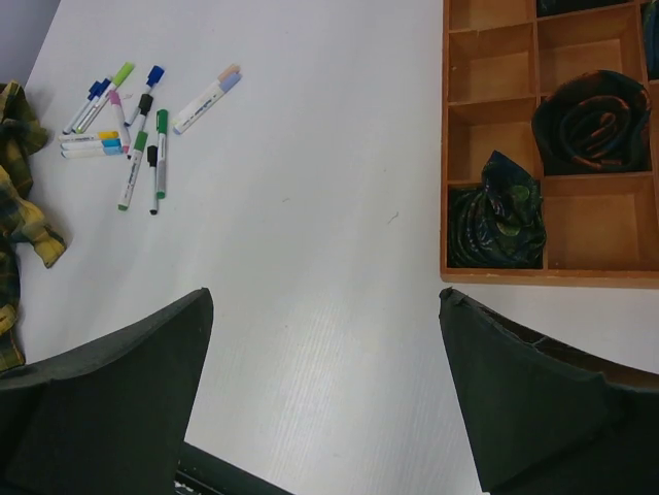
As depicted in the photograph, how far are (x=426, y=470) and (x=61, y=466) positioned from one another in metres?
0.379

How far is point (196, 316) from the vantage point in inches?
5.15

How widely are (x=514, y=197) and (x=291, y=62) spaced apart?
1.174 ft

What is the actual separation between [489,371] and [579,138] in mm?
322

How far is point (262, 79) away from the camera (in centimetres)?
55.0

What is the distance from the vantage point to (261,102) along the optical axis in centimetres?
54.2

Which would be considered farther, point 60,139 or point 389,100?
point 60,139

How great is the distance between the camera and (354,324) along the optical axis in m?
0.431

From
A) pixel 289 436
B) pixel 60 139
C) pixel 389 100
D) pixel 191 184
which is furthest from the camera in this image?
pixel 60 139

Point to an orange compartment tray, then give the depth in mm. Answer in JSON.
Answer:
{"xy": [445, 156], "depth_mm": 388}

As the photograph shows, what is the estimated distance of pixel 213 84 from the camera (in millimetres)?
567

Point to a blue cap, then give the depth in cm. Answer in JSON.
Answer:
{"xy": [154, 75], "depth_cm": 61.4}

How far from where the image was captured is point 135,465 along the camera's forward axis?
90 mm

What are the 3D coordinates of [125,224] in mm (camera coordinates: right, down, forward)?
(-292, -35, 572)

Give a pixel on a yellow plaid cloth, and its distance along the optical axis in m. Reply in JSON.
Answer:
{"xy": [20, 222], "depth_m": 0.608}

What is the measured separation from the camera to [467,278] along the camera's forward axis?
37.8 cm

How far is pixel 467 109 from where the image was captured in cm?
40.4

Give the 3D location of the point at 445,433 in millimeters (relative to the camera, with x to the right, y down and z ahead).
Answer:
(110, 175, 378)

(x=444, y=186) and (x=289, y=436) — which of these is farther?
(x=289, y=436)

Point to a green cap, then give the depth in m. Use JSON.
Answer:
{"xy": [162, 120], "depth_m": 0.587}

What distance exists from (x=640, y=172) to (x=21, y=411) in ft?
1.351
